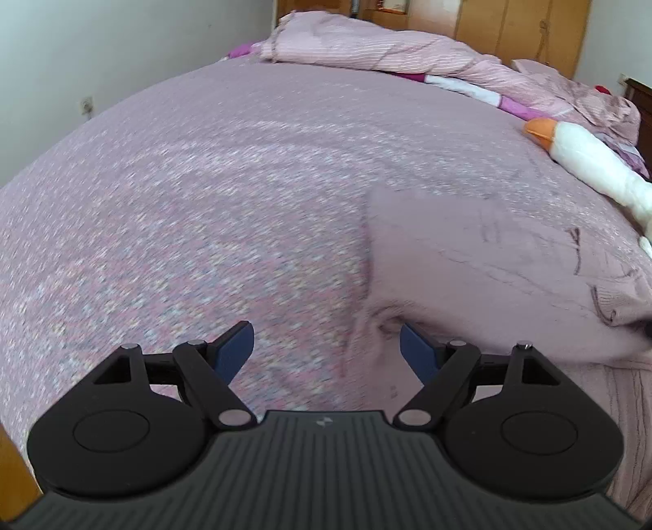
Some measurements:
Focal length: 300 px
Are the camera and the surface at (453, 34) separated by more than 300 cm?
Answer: no
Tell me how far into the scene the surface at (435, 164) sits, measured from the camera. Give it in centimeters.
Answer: approx. 40.6 cm
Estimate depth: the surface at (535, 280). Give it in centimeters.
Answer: approx. 26.0 cm
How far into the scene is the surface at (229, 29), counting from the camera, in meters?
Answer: approx. 2.002 m
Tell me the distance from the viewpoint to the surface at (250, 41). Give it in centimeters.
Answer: approx. 239.4 cm
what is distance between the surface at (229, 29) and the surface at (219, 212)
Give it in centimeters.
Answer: approx. 269.2 cm
